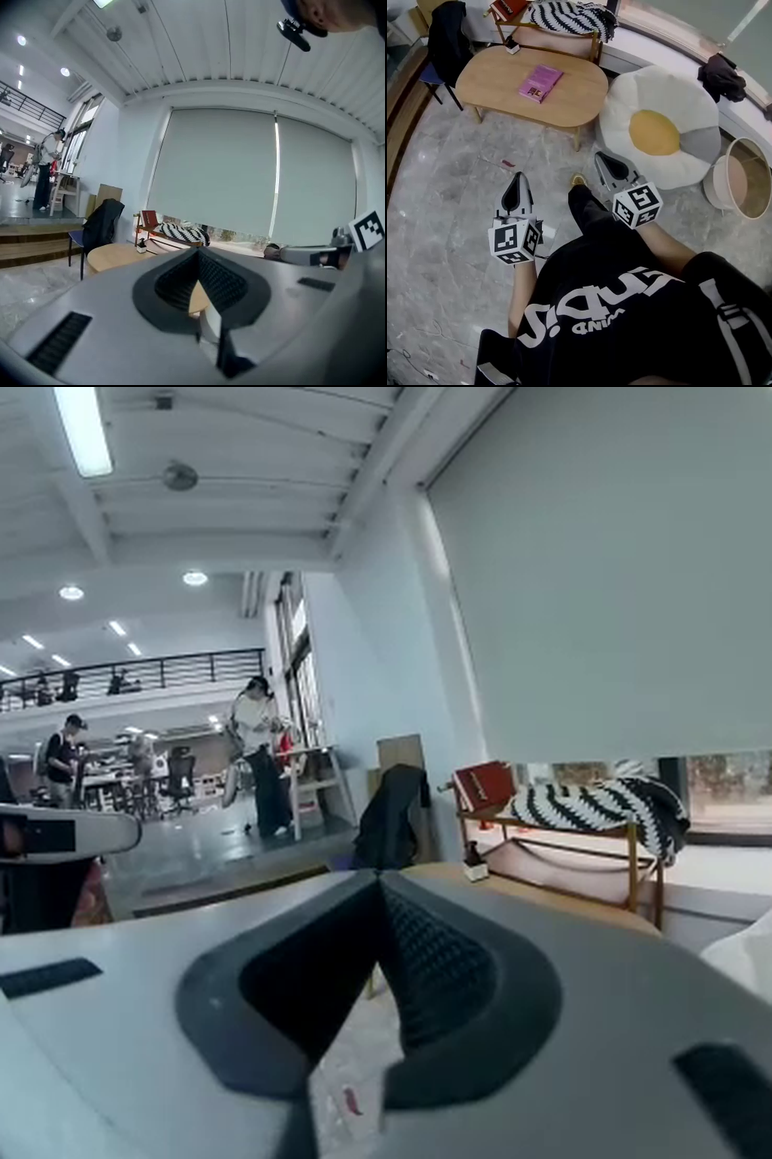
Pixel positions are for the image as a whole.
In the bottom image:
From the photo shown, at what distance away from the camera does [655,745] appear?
939 millimetres

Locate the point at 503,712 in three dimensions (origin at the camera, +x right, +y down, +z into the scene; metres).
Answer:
(0.611, -0.303, 1.567)

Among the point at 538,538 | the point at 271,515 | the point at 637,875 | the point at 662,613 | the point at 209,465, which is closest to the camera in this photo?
the point at 637,875

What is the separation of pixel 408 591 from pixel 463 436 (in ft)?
3.21

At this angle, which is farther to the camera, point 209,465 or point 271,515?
point 271,515

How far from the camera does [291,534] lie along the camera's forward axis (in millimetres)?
2213

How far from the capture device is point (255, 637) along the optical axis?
4.55 metres

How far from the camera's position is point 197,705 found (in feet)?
13.81

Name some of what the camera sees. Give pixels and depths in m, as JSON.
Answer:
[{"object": "striped blanket", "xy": [579, 811], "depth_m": 0.775}]

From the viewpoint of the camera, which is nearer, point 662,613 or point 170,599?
point 662,613

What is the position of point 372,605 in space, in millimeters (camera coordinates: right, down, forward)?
(-89, -1223, 2107)

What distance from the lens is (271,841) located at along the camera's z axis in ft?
8.90

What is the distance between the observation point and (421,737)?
195.0 cm

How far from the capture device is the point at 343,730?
10.461ft

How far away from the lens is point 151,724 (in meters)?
3.93

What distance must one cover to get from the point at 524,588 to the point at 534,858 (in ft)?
3.86

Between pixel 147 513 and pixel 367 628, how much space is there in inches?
74.65

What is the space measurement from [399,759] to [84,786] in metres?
3.87
